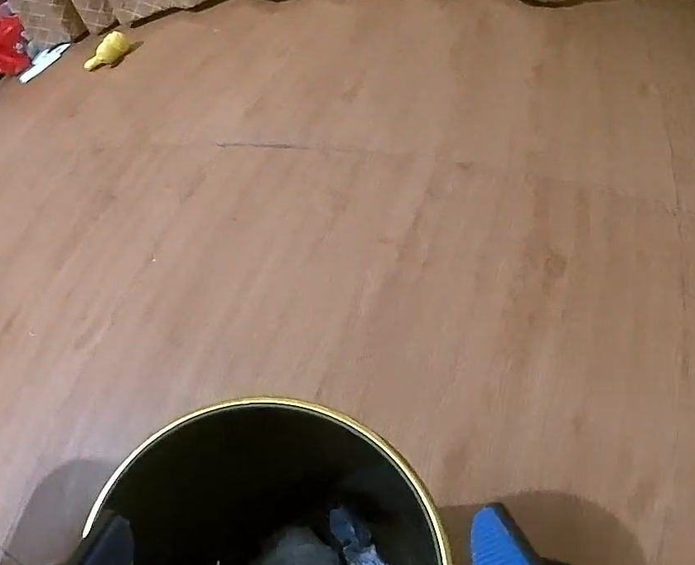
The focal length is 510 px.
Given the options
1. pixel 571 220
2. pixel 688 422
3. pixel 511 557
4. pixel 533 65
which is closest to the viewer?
pixel 511 557

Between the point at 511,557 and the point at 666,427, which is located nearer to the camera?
the point at 511,557

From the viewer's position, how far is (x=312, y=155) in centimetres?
85.0

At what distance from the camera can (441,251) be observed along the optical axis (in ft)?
2.228

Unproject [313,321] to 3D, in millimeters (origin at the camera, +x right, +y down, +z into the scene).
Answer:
(-43, 49, 649)

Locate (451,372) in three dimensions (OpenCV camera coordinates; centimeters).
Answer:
(12.0, 10.1, 57.3)

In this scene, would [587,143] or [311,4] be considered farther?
[311,4]

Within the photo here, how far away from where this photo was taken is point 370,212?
0.745 meters

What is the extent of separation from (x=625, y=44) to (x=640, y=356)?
0.820 metres

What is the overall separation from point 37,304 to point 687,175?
3.742 feet

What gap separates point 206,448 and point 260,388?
0.271 m

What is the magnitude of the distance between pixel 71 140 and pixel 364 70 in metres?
0.735

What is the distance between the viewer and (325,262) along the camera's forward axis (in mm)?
703

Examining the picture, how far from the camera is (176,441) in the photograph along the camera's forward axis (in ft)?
1.027

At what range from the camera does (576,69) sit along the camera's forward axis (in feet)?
2.959

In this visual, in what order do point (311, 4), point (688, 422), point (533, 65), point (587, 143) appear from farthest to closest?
point (311, 4) > point (533, 65) > point (587, 143) > point (688, 422)

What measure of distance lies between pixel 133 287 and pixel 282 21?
884 mm

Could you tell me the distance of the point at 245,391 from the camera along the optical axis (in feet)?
1.981

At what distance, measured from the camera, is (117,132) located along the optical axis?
107.2 cm

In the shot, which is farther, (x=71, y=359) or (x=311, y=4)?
(x=311, y=4)

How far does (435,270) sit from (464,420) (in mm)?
209

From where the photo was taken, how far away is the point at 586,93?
848 mm

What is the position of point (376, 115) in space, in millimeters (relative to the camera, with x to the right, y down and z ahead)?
(56, -305, 887)
